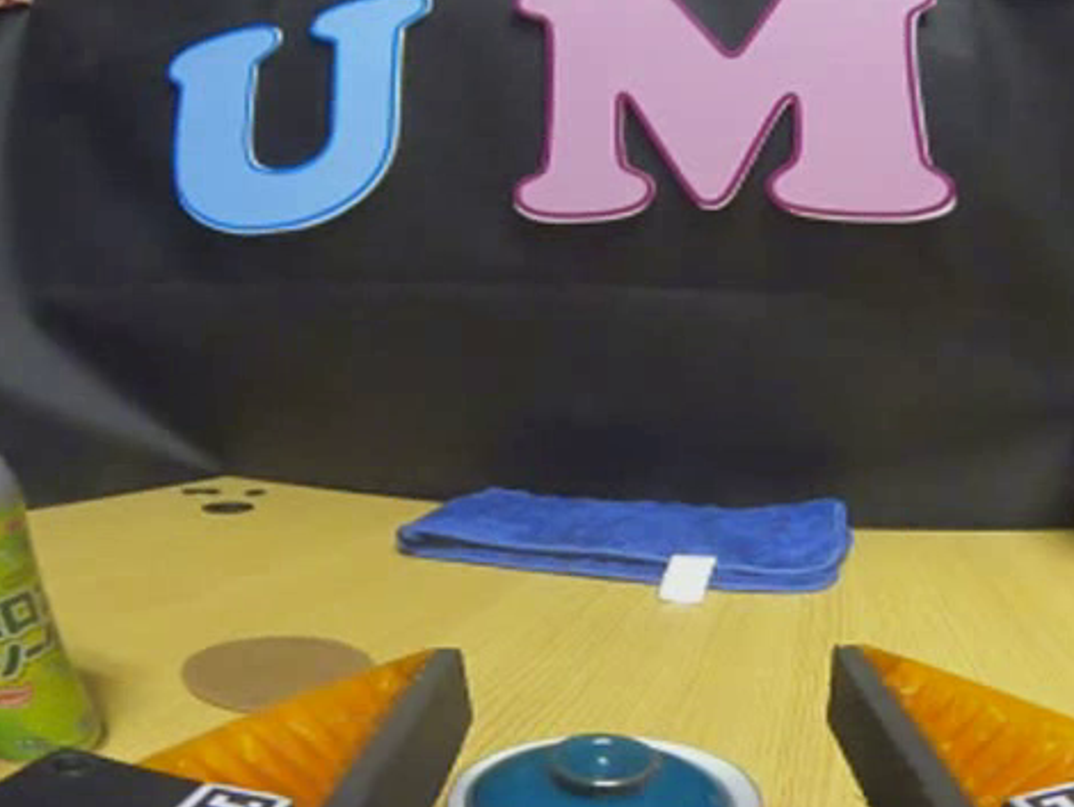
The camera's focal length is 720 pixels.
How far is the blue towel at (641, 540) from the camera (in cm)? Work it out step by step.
Actual span ≈ 35.8 cm
Opposite edges: (401, 534), (846, 546)
Apparent span = √((846 − 401)² + (546 − 534)²) = 445 px
Depth = focal length × actual span ÷ apparent span = 720 × 35.8 ÷ 445 = 57.9 cm
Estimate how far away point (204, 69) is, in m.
0.576
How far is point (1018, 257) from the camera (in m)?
0.533
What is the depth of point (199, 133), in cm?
60.4
